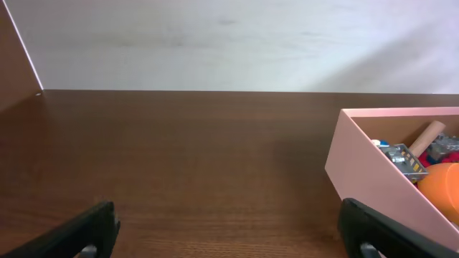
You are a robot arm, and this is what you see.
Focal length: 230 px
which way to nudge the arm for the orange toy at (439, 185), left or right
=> right
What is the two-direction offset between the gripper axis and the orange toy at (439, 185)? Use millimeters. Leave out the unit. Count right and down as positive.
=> [200, 73]
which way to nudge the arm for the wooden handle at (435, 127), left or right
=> right
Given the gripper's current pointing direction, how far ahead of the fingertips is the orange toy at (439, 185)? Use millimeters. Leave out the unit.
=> 104
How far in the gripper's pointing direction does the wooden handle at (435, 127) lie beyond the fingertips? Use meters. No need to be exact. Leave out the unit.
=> 0.20
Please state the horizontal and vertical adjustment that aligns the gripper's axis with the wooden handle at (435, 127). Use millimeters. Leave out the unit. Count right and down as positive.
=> [268, 58]
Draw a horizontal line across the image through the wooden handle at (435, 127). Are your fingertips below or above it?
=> below
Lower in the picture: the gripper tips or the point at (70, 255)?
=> the point at (70, 255)
